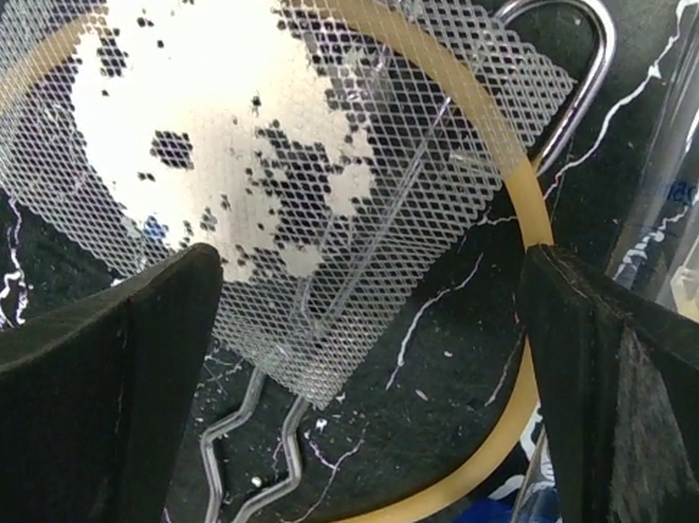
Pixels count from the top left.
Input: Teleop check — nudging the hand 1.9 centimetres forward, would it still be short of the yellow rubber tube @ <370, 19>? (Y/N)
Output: Y.
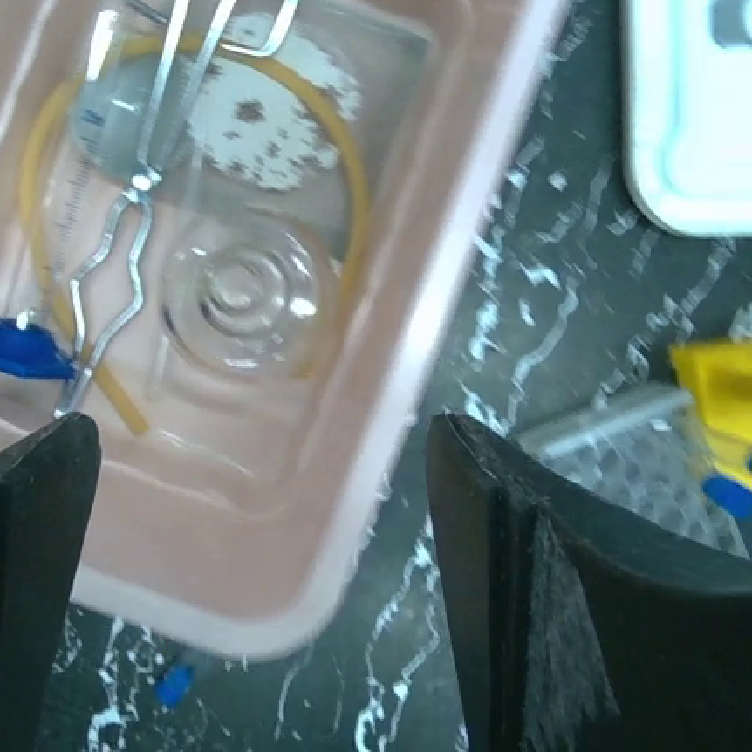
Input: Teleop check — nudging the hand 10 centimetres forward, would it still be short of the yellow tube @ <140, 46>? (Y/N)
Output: Y.
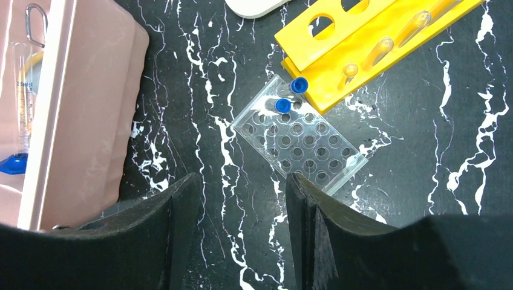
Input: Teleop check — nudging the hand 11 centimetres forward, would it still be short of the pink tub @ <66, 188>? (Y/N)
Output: N.
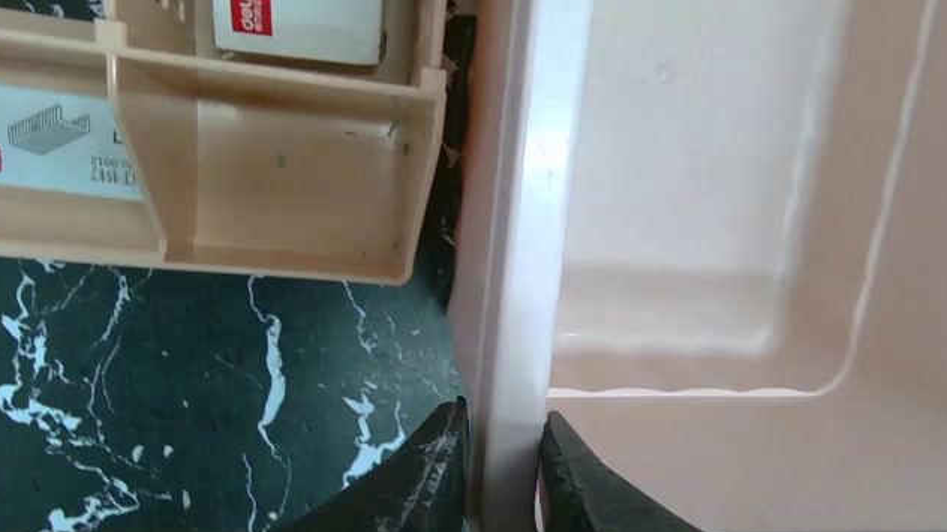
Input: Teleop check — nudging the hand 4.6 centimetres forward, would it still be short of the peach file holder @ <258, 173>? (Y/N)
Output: Y.
